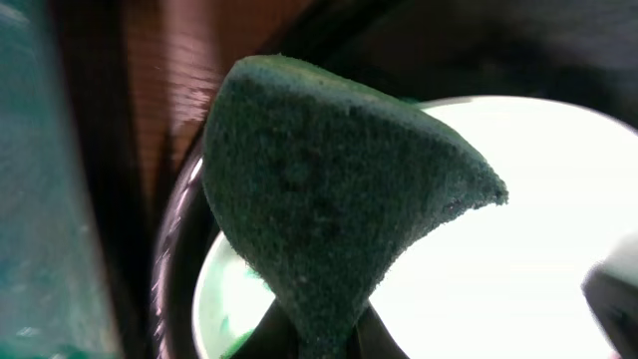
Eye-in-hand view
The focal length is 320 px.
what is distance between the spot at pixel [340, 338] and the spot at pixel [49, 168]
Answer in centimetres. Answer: 11 centimetres
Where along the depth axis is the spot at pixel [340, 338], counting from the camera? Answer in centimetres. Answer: 7 centimetres
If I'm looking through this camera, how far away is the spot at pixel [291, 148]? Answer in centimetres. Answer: 7 centimetres
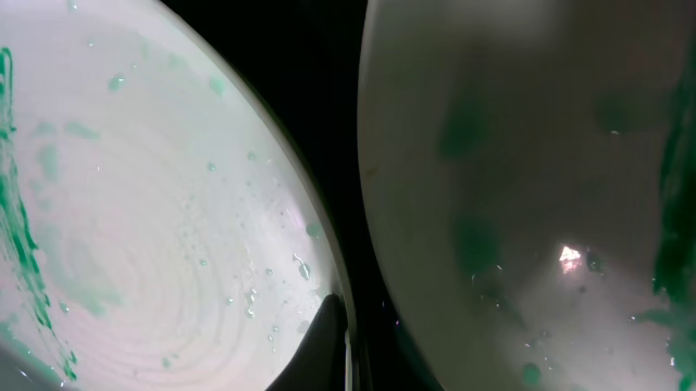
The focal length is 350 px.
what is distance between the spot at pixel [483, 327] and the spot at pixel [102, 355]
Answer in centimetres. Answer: 14 centimetres
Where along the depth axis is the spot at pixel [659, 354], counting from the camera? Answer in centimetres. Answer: 8 centimetres
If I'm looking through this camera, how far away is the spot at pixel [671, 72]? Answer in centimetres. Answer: 6 centimetres
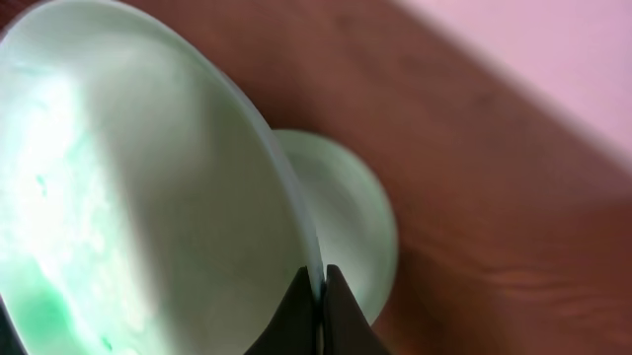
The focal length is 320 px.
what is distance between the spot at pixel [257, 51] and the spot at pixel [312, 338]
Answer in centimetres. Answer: 34 centimetres
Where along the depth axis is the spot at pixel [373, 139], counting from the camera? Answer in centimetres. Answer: 39 centimetres
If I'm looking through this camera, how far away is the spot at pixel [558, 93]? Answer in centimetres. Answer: 52 centimetres
